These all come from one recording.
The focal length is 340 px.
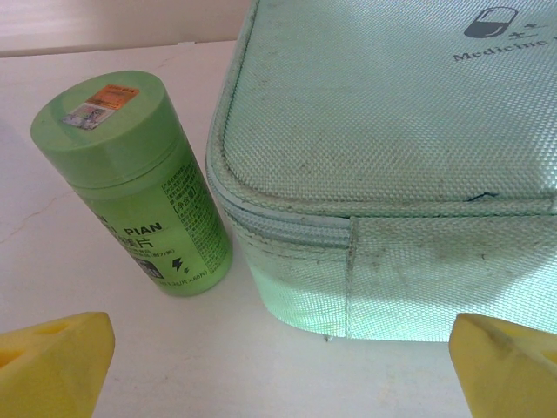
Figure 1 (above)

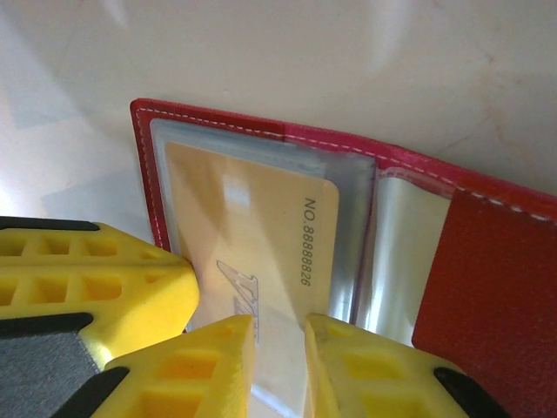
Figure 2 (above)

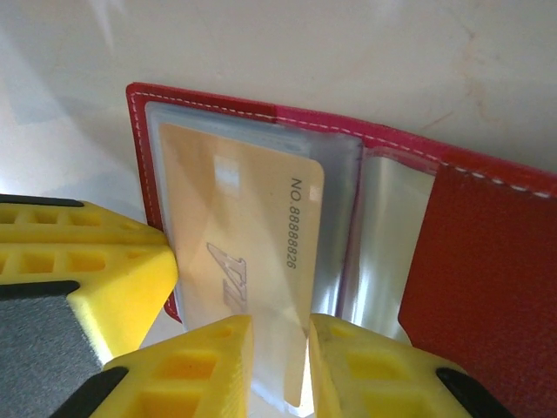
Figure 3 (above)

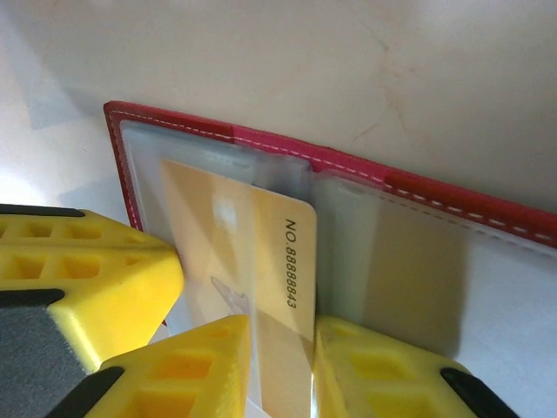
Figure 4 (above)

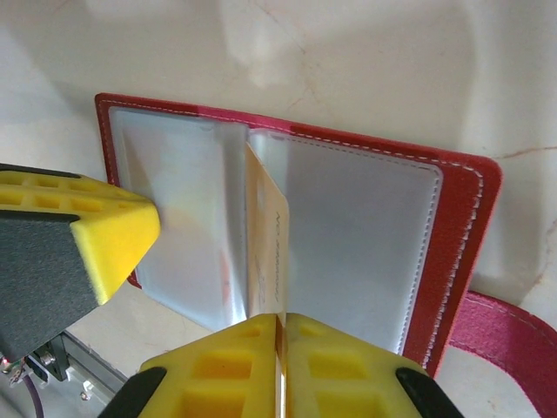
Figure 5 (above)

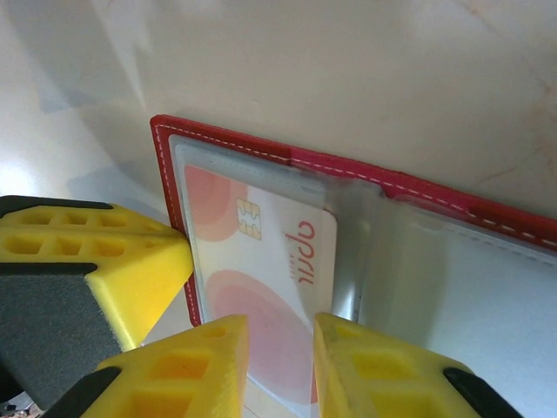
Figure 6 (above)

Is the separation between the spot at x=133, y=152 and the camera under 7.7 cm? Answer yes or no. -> no
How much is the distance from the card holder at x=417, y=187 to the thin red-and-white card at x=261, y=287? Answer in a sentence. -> The direct distance between the card holder at x=417, y=187 and the thin red-and-white card at x=261, y=287 works out to 5.6 cm.
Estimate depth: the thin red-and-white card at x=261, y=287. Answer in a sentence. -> From where the picture was taken, the thin red-and-white card at x=261, y=287 is about 10.4 cm away.
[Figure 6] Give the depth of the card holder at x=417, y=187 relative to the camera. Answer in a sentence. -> The camera sees the card holder at x=417, y=187 at a depth of 6.9 cm.
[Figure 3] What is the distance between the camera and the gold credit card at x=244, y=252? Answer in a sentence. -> The range from the camera to the gold credit card at x=244, y=252 is 9.5 cm.
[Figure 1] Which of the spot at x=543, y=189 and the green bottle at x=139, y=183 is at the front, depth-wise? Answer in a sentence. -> Comparing the spot at x=543, y=189 and the green bottle at x=139, y=183, the smaller distance from the camera belongs to the spot at x=543, y=189.
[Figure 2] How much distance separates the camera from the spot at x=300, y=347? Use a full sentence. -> The distance between the camera and the spot at x=300, y=347 comes out to 9.7 cm.
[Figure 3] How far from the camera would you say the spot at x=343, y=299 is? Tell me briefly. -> The depth of the spot at x=343, y=299 is 8.9 cm.
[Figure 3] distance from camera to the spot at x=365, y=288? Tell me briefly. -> The spot at x=365, y=288 sits 8.4 cm from the camera.
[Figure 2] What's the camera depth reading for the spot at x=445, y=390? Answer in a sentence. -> The photo places the spot at x=445, y=390 at a depth of 5.7 cm.
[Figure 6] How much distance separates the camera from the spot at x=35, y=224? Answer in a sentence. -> Along the camera's viewing axis, the spot at x=35, y=224 is 12.2 cm out.
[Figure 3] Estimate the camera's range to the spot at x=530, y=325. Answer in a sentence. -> Seen from the camera, the spot at x=530, y=325 lies at a depth of 6.2 cm.
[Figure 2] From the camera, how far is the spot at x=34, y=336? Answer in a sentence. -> From where the picture was taken, the spot at x=34, y=336 is about 7.4 cm away.
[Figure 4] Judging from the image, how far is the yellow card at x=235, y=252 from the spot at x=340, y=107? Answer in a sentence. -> The estimated distance from the spot at x=340, y=107 to the yellow card at x=235, y=252 is 4.7 cm.
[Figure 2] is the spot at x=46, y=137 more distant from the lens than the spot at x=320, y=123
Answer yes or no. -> yes
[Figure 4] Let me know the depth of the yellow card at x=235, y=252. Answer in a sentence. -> Along the camera's viewing axis, the yellow card at x=235, y=252 is 9.2 cm out.
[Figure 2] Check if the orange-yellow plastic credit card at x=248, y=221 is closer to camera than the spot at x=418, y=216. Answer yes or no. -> no
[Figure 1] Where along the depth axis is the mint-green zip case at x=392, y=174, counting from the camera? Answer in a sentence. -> The photo places the mint-green zip case at x=392, y=174 at a depth of 10.3 cm.
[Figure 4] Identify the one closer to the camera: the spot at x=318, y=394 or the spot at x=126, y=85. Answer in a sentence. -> Depth-wise, of the spot at x=318, y=394 and the spot at x=126, y=85, the nearer is the spot at x=318, y=394.
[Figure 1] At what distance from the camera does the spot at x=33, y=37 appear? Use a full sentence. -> The distance between the camera and the spot at x=33, y=37 comes out to 46.9 cm.
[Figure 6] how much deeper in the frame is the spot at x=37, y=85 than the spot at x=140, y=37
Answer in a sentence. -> The depth of the spot at x=37, y=85 exceeds that of the spot at x=140, y=37 by 7.6 cm.
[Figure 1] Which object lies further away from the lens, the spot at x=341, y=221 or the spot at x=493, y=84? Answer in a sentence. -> Looking at the spot at x=341, y=221 and the spot at x=493, y=84, the one further back is the spot at x=493, y=84.
